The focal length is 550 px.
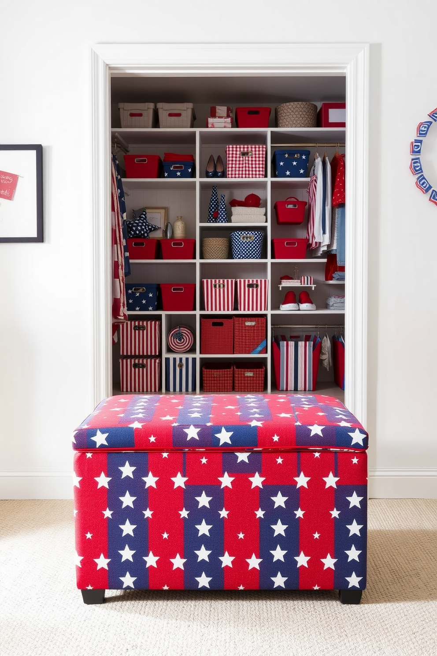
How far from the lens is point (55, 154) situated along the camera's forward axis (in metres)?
2.63

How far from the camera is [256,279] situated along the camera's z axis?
4.03 meters

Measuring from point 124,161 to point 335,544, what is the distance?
10.6 ft

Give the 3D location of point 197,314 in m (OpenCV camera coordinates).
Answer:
(-0.16, -0.10, 4.05)

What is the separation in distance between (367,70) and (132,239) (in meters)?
2.10

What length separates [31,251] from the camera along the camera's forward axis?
2.66 metres

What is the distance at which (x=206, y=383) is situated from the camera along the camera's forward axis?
13.4 feet

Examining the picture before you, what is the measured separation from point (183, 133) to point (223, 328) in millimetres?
1448

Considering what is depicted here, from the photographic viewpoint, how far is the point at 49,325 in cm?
269

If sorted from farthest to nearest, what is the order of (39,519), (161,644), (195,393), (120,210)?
1. (195,393)
2. (120,210)
3. (39,519)
4. (161,644)

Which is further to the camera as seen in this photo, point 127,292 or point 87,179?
point 127,292

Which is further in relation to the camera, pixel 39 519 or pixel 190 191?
pixel 190 191

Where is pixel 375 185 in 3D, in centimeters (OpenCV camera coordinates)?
(75, -68, 264)

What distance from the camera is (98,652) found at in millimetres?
1522

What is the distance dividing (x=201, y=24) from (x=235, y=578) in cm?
237

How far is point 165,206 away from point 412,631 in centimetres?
351

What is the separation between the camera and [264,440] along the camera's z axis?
1.67 m

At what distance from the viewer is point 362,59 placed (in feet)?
8.46

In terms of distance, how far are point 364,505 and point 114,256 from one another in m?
1.79

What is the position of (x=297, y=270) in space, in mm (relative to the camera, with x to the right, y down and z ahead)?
(637, -459, 4438)

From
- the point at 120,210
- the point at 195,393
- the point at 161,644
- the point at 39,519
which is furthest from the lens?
the point at 195,393

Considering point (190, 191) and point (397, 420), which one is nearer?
point (397, 420)

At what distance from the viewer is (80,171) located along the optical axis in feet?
8.63
